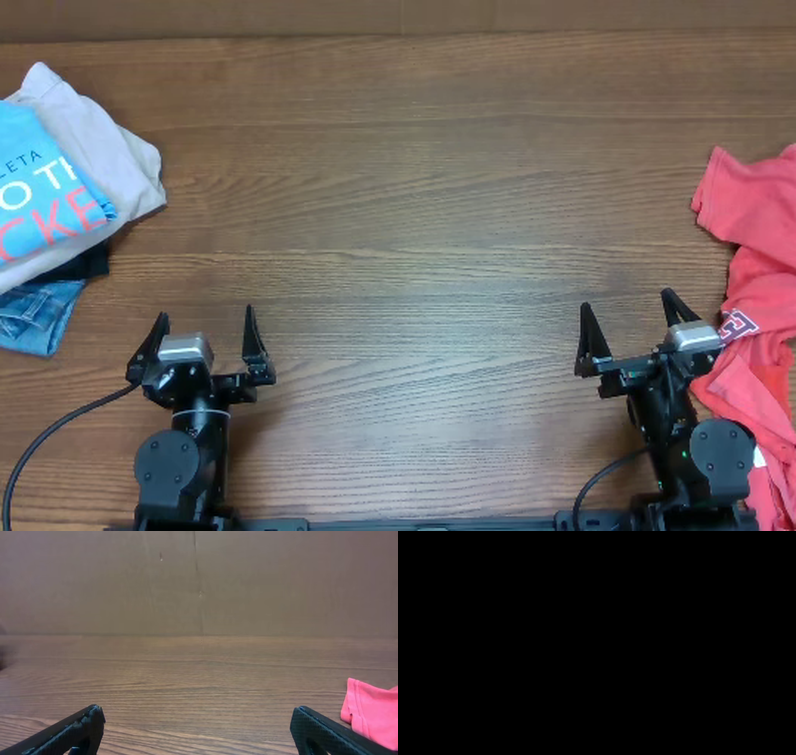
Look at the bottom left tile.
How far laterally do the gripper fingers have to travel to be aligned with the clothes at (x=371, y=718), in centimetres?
26 centimetres to the right

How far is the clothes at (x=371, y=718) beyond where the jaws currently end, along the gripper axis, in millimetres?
156 millimetres

